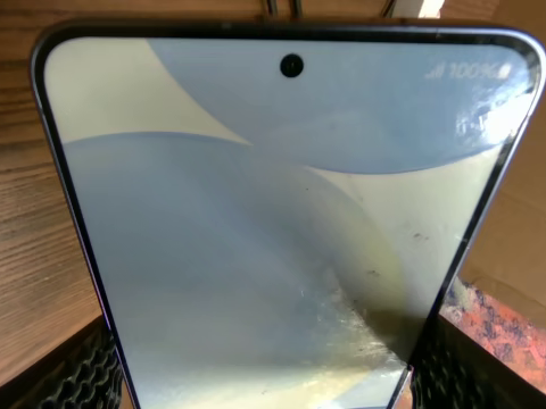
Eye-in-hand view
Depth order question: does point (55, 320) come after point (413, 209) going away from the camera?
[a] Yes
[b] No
[a]
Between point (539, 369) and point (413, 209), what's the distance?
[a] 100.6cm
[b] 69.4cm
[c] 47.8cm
[a]
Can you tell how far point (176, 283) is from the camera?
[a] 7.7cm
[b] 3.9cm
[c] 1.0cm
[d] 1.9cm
[a]
